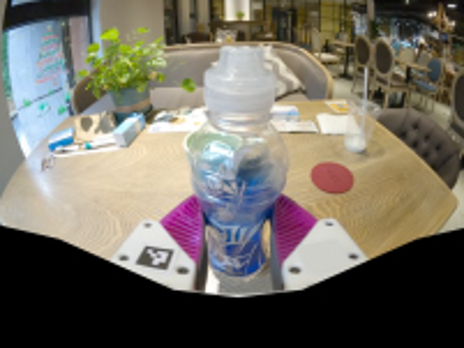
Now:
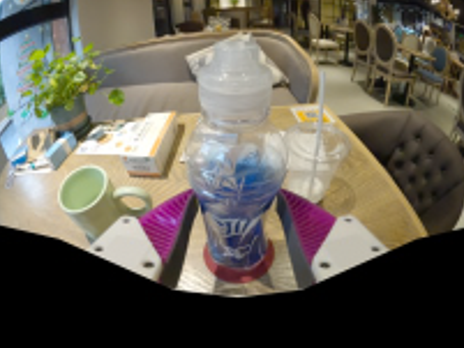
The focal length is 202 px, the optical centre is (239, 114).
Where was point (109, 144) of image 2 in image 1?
[186, 123]
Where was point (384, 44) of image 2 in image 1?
[383, 58]
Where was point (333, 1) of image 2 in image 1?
[333, 16]
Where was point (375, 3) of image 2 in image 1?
[372, 18]
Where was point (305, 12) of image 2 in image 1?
[307, 27]
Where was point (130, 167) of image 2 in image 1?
hidden
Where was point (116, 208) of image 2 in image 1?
hidden
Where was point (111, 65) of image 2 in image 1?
hidden
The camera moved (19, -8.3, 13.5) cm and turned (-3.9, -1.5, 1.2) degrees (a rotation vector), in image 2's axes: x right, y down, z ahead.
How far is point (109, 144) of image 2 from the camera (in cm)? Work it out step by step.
In image 1: (186, 123)
Lens distortion: too large to triangulate
Depth ≈ 42.8 cm
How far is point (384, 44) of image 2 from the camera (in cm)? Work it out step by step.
In image 1: (383, 58)
Lens distortion: too large to triangulate
Depth ≈ 181.0 cm
